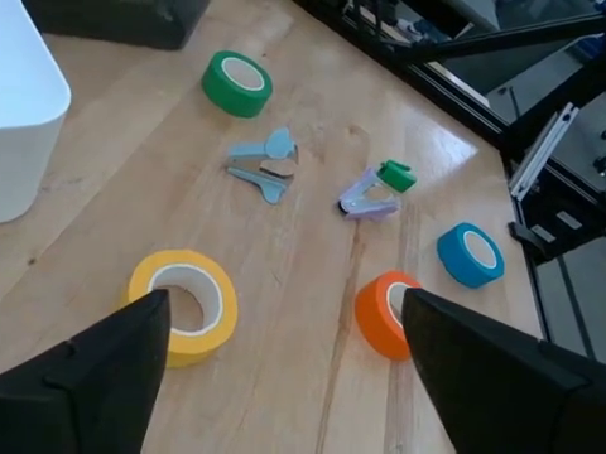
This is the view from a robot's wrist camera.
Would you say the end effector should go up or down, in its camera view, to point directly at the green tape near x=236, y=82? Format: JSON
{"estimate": "up"}

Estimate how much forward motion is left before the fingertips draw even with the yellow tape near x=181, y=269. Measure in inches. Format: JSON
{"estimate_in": 4.4}

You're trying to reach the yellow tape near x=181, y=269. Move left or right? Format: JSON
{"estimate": "left"}

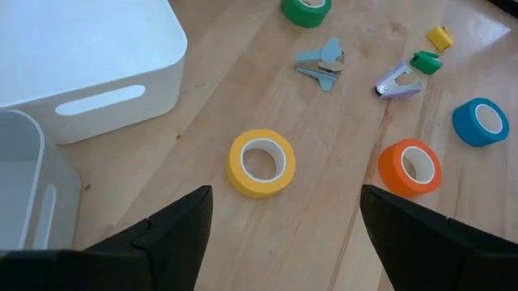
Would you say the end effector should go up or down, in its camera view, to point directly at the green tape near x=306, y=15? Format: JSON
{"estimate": "up"}

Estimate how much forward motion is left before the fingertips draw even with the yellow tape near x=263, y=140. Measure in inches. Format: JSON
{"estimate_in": 5.3}

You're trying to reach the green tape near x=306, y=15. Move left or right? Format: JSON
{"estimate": "right"}

